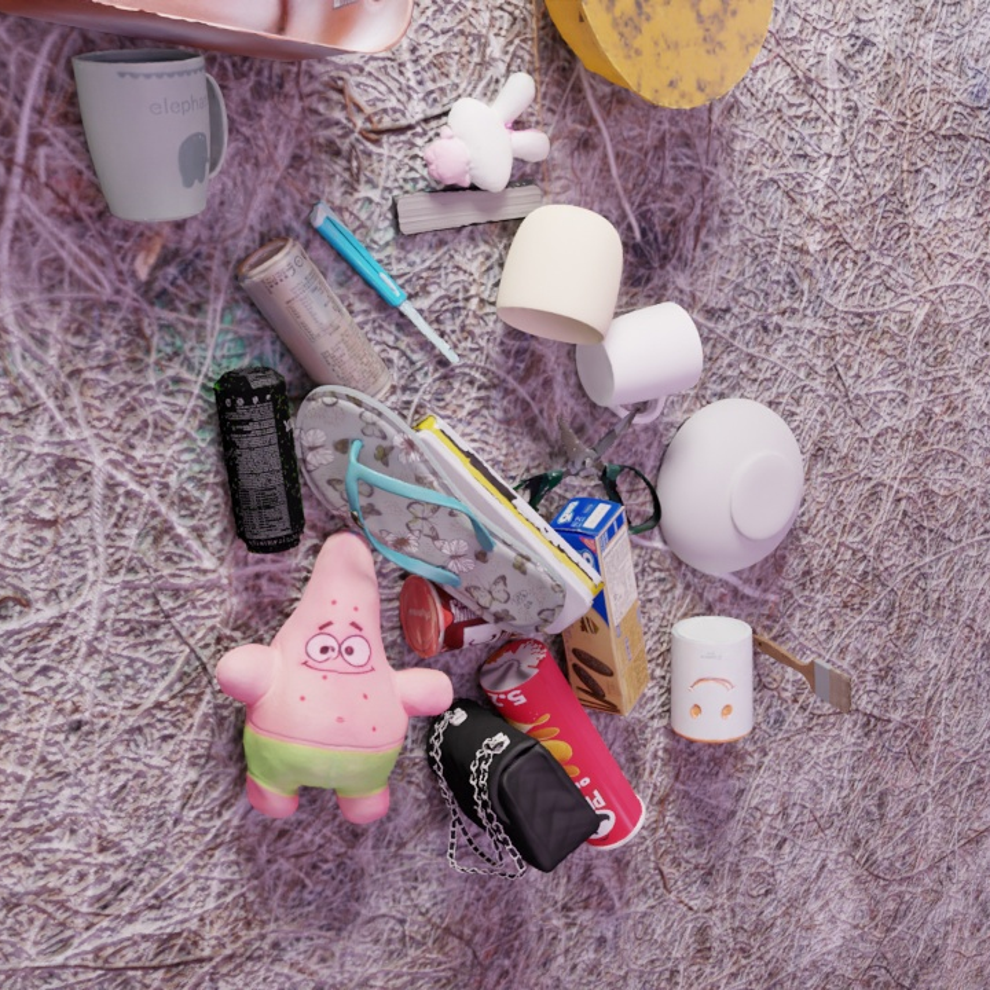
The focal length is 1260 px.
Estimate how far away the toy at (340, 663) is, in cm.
100.7
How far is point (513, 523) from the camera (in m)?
1.007
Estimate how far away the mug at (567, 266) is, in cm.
106.1
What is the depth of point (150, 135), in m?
0.818
